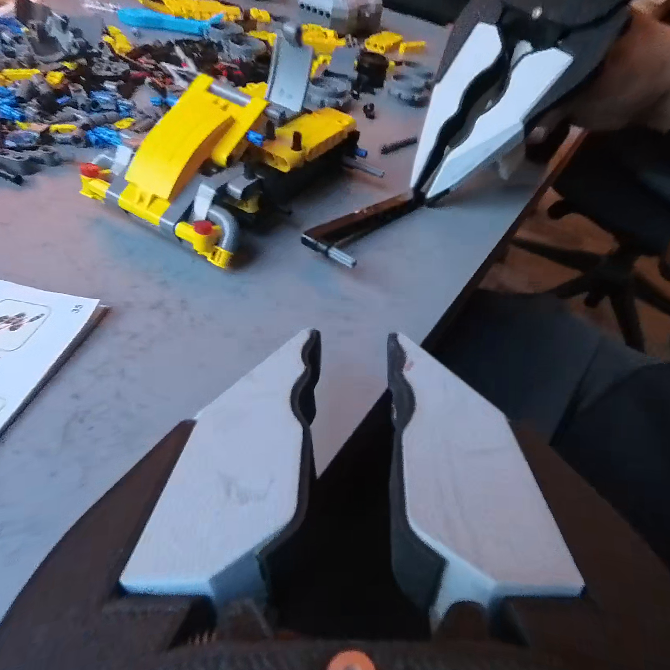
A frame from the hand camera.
Question: what depth is the spot at pixel 271,457 at
Use metres.
Answer: 0.084

Question: Between the spot at pixel 485,471 and the spot at pixel 256,117, which is nearer the lens?
Answer: spot at pixel 485,471

Question: I'm trying to tell which is farther from the camera, the spot at pixel 125,332 or the spot at pixel 271,197.
Answer: spot at pixel 271,197

Question: Find the distance between the spot at pixel 409,289 and the camera. Use metres.
Answer: 0.220

Question: So how far away from us is the spot at pixel 70,271 in this picture, in metres?
Answer: 0.198

